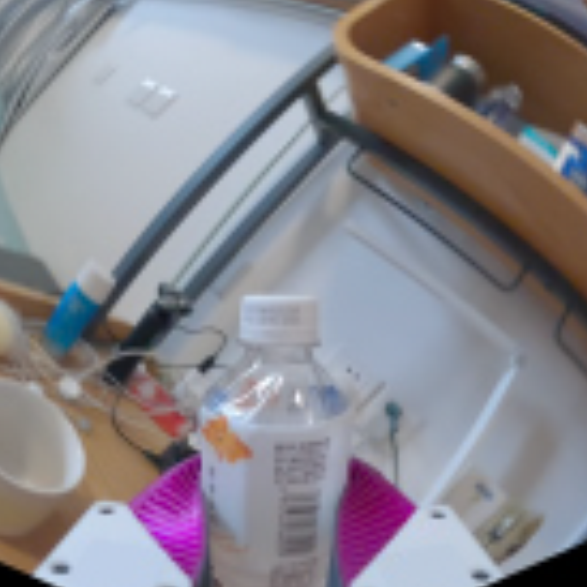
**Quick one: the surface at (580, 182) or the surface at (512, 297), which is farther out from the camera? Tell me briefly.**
The farther one is the surface at (512, 297).

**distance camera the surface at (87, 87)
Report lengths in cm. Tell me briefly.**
The camera is 117.6 centimeters from the surface at (87, 87).

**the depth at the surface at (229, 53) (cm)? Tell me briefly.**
Approximately 100.7 centimeters.

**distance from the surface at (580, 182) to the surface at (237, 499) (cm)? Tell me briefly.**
58.7 centimeters

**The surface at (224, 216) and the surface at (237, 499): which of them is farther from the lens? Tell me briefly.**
The surface at (224, 216) is more distant.

